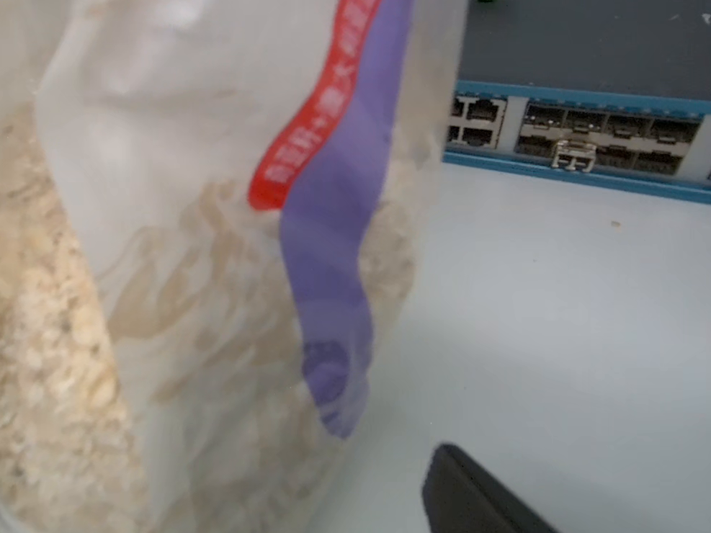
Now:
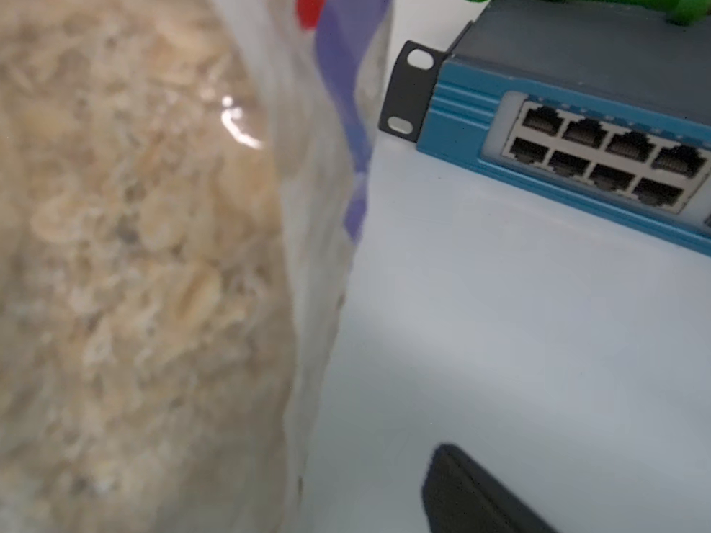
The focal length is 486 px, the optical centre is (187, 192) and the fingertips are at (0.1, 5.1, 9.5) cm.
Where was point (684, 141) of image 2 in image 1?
[481, 96]
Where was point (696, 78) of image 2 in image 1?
[490, 45]
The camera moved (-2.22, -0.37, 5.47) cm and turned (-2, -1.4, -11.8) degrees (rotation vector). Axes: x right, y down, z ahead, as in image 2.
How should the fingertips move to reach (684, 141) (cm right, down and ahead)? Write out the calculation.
Match in image 1: (481, 96)
Lens distortion: small
Corrected for the turn = (481, 96) rotated by (2, 1.4, 11.8) degrees = (515, 142)
Disparity in x = 515 − 684 = -169 px
Pixels from centre = 515 − 187 = 328 px
Depth = (focal length × move right − pixels from centre × move ahead) ÷ disparity = (486 × (-2.22) − 328 × 5.47) ÷ (-169) = (-1078.92 − 1794.16) ÷ (-169) = -2873.08 ÷ (-169) = 17.0 cm
Right of the camera = (x − centre x) × depth ÷ focal length = (684 − 187) × 17.0 ÷ 486 = 17.4 cm
Down from the camera = (y − centre y) × depth ÷ focal length = (141 − 192) × 17.0 ÷ 486 = -1.8 cm
Offset = (right, down, depth) − fingertips = (17.4, -1.8, 17.0) − (0.1, 5.1, 9.5) = (17.3, -6.9, 7.5) cm
If I closed now, would that point be between the fingertips? no
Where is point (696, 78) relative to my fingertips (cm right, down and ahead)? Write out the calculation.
Match in image 1: (490, 45)
Lens distortion: small
Corrected for the turn = (490, 45) rotated by (2, 1.4, 11.8) degrees = (536, 92)
Disparity in x = 536 − 696 = -160 px
Pixels from centre = 536 − 187 = 349 px
Depth = (focal length × move right − pixels from centre × move ahead) ÷ disparity = (486 × (-2.22) − 349 × 5.47) ÷ (-160) = (-1078.92 − 1909.03) ÷ (-160) = -2987.95 ÷ (-160) = 18.7 cm
Right of the camera ≈ 19.7 cm
Down from the camera ≈ -4.1 cm
Offset = (right, down, depth) − fingertips = (19.7, -4.1, 18.7) − (0.1, 5.1, 9.5) = (19.6, -9.2, 9.2) cm
If I closed now, would that point be between the fingertips? no
